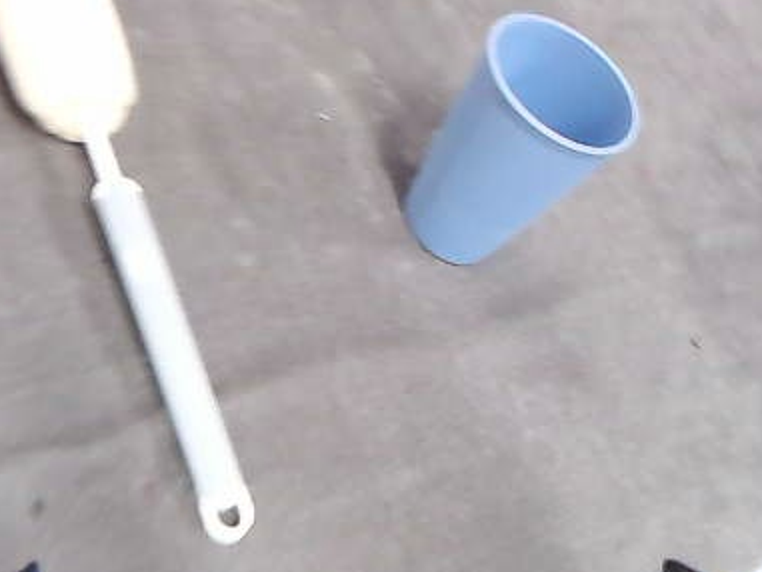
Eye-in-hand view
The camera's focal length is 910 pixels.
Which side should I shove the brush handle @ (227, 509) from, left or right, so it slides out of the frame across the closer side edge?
right

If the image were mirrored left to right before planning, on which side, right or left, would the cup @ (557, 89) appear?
left

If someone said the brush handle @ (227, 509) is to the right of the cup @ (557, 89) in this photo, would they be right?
no

